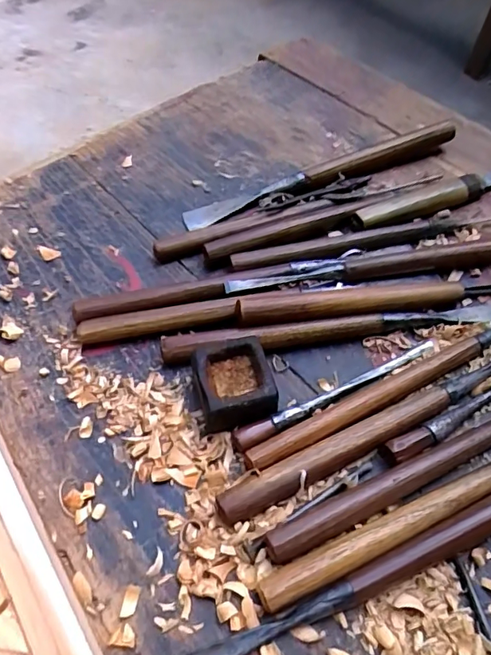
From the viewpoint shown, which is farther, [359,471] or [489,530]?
[359,471]

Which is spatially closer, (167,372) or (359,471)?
(359,471)

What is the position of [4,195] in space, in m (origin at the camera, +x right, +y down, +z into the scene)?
(-0.214, -0.117, 0.446)

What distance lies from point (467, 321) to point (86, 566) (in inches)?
11.12

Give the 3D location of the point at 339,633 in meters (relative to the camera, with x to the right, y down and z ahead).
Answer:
(0.046, 0.151, 0.247)

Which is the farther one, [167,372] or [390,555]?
[167,372]

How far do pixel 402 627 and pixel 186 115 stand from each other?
455mm

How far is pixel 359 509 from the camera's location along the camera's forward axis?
0.266 meters

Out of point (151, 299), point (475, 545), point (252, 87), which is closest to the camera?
point (475, 545)

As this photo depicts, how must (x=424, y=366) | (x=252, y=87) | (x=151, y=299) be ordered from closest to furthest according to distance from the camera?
(x=424, y=366)
(x=151, y=299)
(x=252, y=87)

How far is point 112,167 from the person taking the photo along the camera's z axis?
0.459 m

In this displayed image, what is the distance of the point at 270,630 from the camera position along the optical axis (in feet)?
0.796

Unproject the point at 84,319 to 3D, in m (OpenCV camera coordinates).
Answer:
(-0.111, -0.005, 0.346)

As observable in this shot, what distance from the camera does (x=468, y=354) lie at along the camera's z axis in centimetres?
32.7

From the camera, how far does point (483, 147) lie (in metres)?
0.440

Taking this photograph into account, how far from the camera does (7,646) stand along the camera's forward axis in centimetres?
22.1

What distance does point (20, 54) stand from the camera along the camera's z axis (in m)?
1.550

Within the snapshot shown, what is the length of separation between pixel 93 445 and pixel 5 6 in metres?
1.986

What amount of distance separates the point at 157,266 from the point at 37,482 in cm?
17.7

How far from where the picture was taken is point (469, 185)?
0.410 m

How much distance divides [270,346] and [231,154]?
0.215 metres

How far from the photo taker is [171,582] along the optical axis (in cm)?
26.1

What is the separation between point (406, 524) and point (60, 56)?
1.691 m
